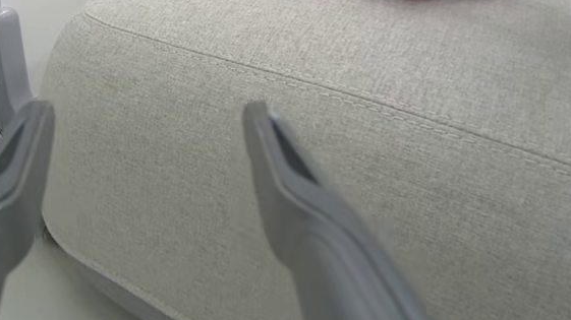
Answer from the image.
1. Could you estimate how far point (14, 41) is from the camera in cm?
From the lens, point (14, 41) is about 60.1 centimeters away.
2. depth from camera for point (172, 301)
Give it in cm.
From the lens, point (172, 301) is about 40.6 centimeters away.
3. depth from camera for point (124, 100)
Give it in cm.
From the viewpoint of this photo, point (124, 100) is 33.9 centimeters away.
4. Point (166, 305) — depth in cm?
The distance between the lens and point (166, 305) is 41.2 centimeters.
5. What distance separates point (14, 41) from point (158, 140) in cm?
Between point (14, 41) and point (158, 140), the distance is 40.8 centimeters.
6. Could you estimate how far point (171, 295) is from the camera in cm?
The camera is separated from point (171, 295) by 40.2 centimeters.
